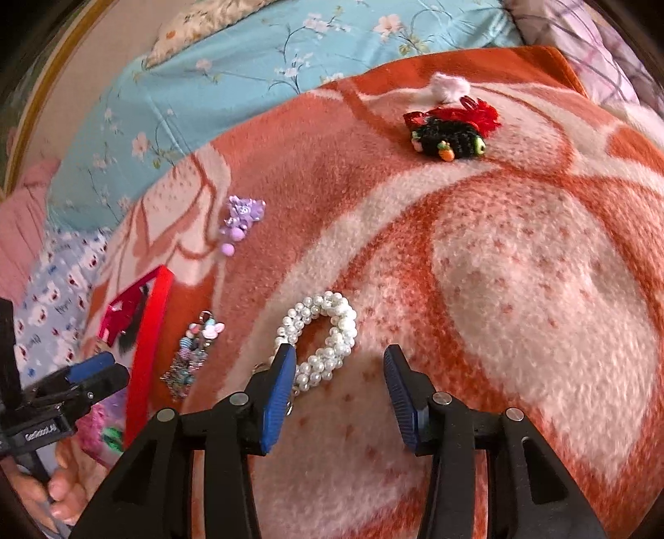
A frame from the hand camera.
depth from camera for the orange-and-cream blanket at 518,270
It's 11.9 cm away.
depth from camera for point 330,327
It's 15.4 cm away.
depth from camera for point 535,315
It's 9.8 cm away.
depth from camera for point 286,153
It's 33.9 cm away.
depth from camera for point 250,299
It's 21.6 cm away.
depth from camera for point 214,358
It's 19.8 cm away.
